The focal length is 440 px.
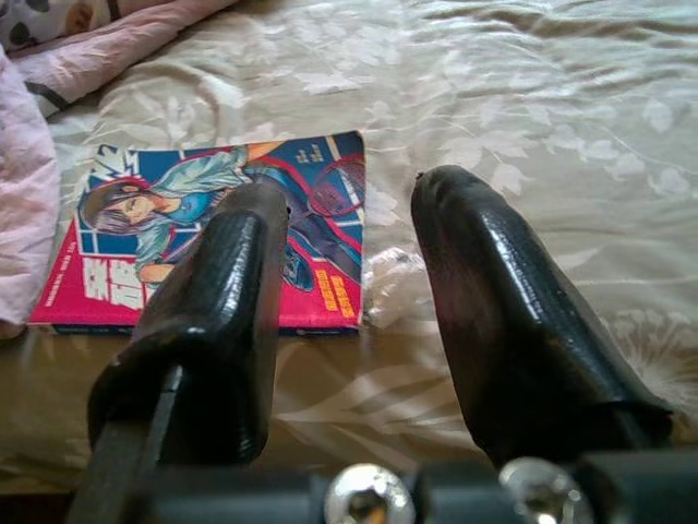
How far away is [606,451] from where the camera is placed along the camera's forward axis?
63 millimetres

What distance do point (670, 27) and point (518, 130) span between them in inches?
7.67

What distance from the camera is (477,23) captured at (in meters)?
0.425

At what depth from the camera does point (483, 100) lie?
0.363 m

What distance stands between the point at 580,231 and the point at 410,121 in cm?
15.4

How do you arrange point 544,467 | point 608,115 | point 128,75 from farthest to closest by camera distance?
1. point 128,75
2. point 608,115
3. point 544,467

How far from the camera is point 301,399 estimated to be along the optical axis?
0.258 metres

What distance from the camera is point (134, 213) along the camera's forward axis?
308 millimetres

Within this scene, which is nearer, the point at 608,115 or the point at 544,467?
the point at 544,467

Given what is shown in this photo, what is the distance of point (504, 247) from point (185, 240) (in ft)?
0.856

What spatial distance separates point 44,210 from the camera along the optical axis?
31.5 cm

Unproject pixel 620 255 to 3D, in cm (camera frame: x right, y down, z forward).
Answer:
(17.1, -0.3, 27.6)

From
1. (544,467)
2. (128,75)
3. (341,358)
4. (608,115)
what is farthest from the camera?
(128,75)

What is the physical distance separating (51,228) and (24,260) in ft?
0.099

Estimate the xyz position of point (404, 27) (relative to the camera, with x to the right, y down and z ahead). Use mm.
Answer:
(54, -230, 431)

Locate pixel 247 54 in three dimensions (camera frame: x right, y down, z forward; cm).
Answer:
(-9.9, -20.1, 42.7)

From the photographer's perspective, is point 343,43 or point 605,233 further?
point 343,43

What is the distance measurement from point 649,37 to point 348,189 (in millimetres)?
318

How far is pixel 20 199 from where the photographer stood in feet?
1.033

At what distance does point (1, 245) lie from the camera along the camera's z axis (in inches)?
11.53

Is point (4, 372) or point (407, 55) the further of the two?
point (407, 55)

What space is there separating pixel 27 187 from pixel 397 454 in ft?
1.048

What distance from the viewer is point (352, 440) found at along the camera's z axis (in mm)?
259
